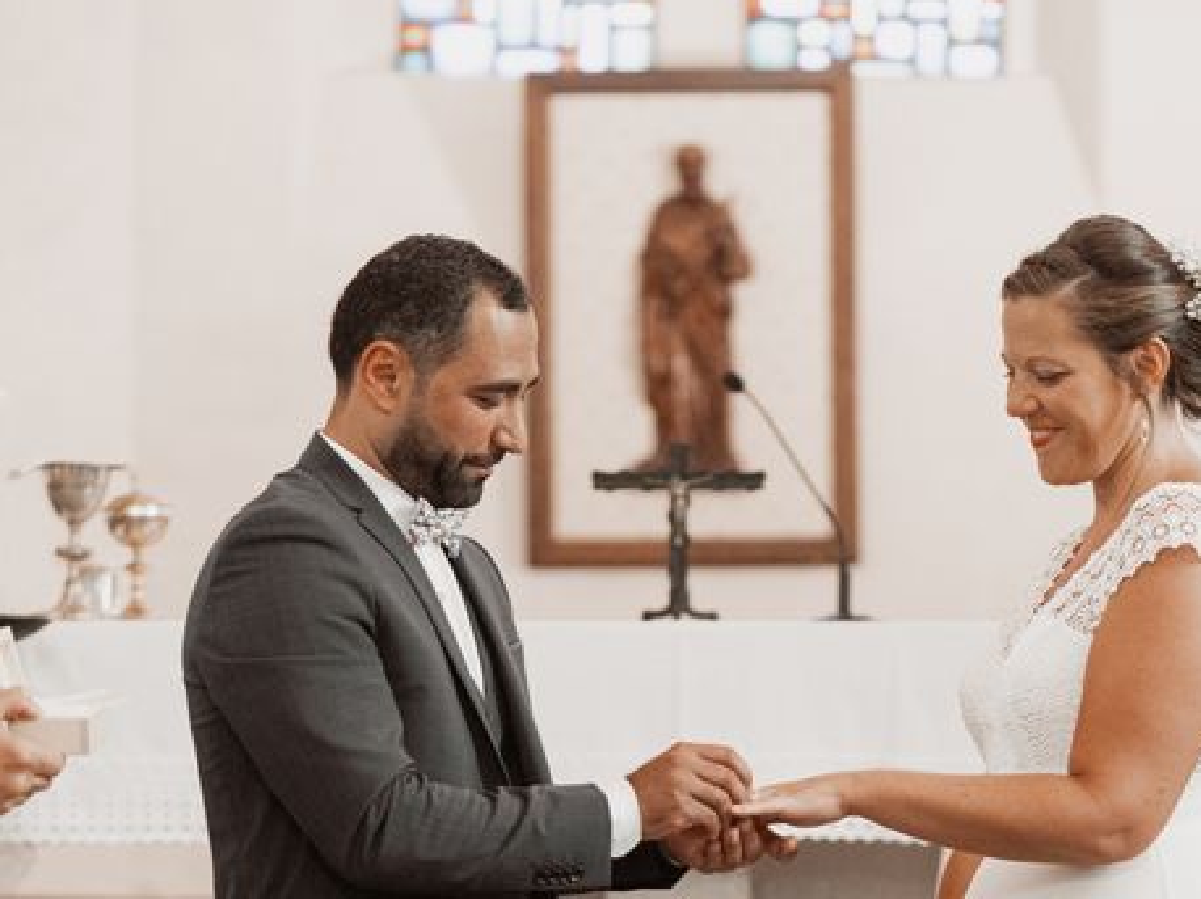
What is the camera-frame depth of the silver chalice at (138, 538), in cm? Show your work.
Edge pixels: (126, 490), (148, 615)
Actual size across the view: about 29.4 cm
Size in pixels = sqrt((148 - 126)^2 + (615 - 490)^2) = 127 px
Focal length: about 2700 px
Distance from the camera = focal length * actual size / size in pixels = 2700 * 29.4 / 127 = 625.0 cm
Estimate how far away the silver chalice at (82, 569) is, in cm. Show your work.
Edge pixels: (79, 461), (79, 617)
Actual size across the view: about 36.0 cm
Size in pixels = 617 - 461 = 156 px
Distance from the camera = focal length * actual size / size in pixels = 2700 * 36.0 / 156 = 623.1 cm
